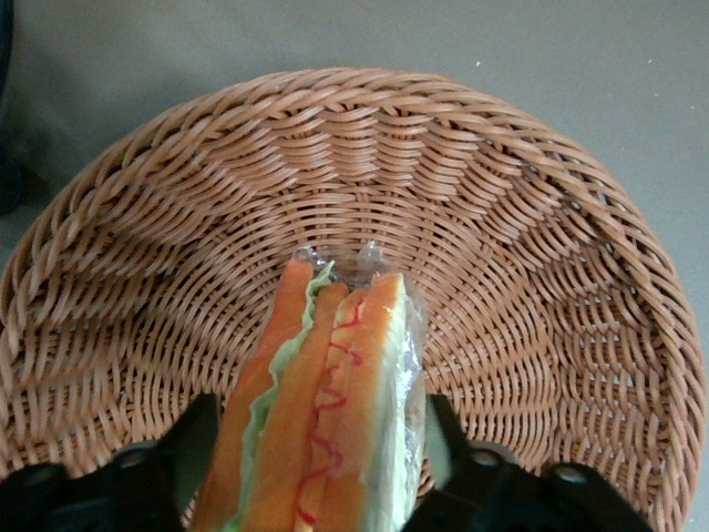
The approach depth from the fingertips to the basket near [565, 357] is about 5 centimetres.
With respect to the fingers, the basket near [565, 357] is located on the right.
